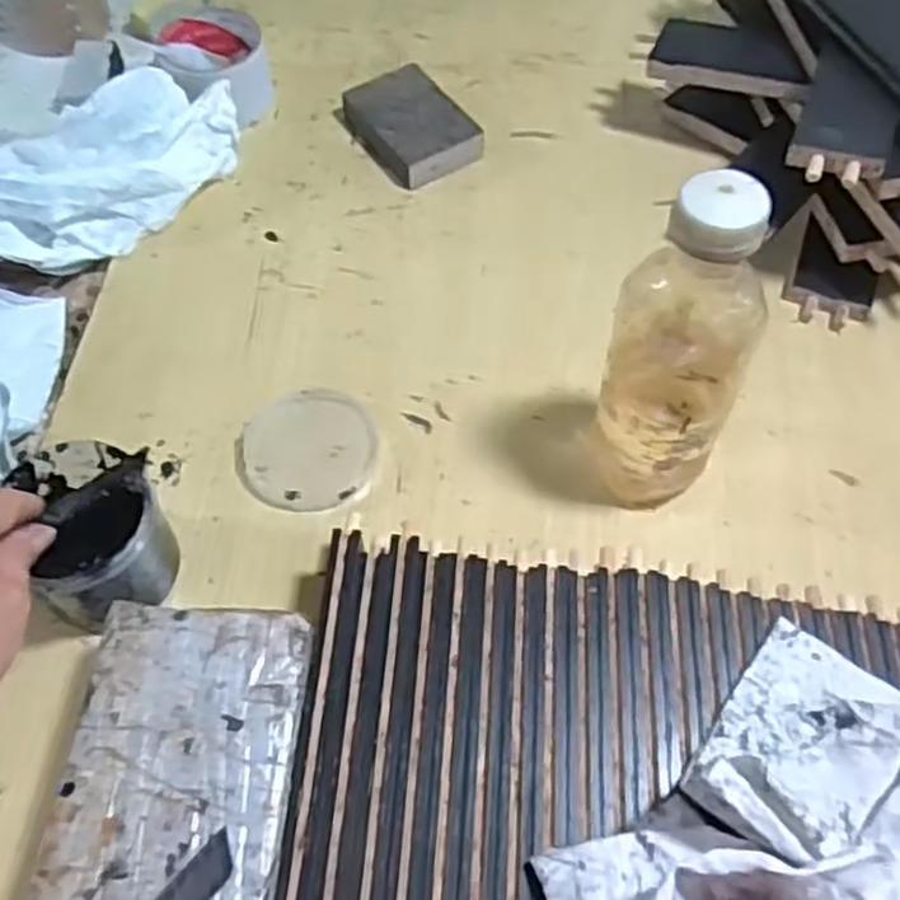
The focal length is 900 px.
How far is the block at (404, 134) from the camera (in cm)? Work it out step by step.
Edges: (369, 80), (456, 171)
True size ≈ 9.8 cm
Size in the image = √((456 - 369)² + (171 - 80)²) = 126 px
Distance from the camera = focal length · true size / size in the image = 900 · 9.8 / 126 = 70.0 cm
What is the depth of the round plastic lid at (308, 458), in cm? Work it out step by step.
Edges: (236, 450), (378, 450)
True size ≈ 8.8 cm
Size in the image = 378 - 236 = 142 px
Distance from the camera = focal length · true size / size in the image = 900 · 8.8 / 142 = 55.8 cm
